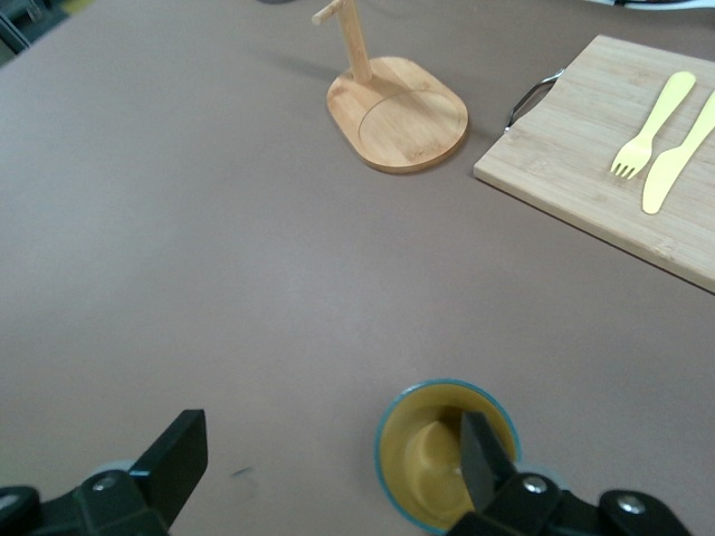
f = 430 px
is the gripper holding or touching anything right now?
yeah, the right gripper has a finger inside the yellow cup with the blue rim.

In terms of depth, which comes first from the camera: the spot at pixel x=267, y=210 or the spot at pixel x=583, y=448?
spot at pixel x=583, y=448

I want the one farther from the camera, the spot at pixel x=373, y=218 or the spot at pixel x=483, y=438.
spot at pixel x=373, y=218

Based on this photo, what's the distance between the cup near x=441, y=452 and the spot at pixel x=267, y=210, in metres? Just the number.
0.34

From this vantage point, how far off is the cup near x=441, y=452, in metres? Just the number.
0.27

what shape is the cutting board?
flat and rectangular

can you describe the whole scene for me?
it's a plain greyish-brown tabletop with a wooden stand with pegs near the top and a wooden cutting board on the right, which has a pale yellow fork and knife on it. at the bottom there are black gripper parts on both sides, and a yellow cup with a blue rim by the right one.

